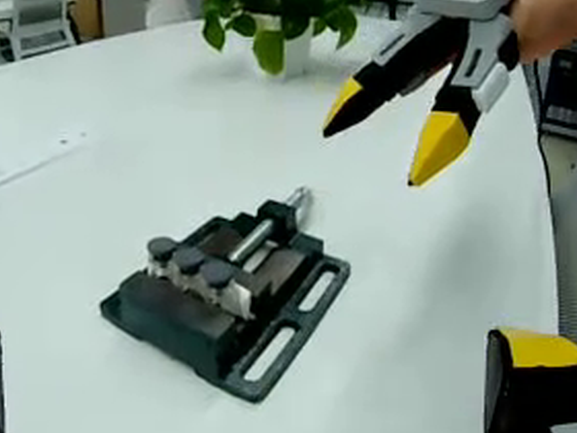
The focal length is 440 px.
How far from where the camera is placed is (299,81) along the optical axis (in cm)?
87.6

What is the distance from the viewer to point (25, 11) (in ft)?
7.61

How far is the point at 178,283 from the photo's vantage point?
0.880ft

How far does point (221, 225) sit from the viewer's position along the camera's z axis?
0.38 m

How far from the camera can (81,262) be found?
34.7 centimetres

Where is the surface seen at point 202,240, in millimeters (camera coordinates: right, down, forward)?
(-70, 20, 358)

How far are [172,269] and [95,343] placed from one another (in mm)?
84

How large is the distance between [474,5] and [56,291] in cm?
37.6

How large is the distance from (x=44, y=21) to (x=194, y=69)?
236.7 cm

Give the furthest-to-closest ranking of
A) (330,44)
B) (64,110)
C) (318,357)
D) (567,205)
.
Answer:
(330,44) > (64,110) > (567,205) > (318,357)

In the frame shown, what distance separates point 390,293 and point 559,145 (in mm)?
2799

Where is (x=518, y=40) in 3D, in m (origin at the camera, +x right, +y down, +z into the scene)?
(0.168, -0.117, 0.262)

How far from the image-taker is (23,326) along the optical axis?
0.898 feet

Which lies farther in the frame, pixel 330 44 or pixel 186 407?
pixel 330 44

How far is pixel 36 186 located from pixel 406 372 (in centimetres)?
43.3

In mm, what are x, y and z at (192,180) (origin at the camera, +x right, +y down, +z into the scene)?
(-110, -41, 494)

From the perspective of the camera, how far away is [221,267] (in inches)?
10.63

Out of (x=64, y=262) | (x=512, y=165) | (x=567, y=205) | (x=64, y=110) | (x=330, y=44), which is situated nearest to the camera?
(x=64, y=262)

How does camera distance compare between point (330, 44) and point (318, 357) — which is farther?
point (330, 44)

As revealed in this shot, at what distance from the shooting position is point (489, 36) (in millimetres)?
248

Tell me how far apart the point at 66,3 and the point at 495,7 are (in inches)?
125.64

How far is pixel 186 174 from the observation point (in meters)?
0.50

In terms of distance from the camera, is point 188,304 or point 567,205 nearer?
point 188,304
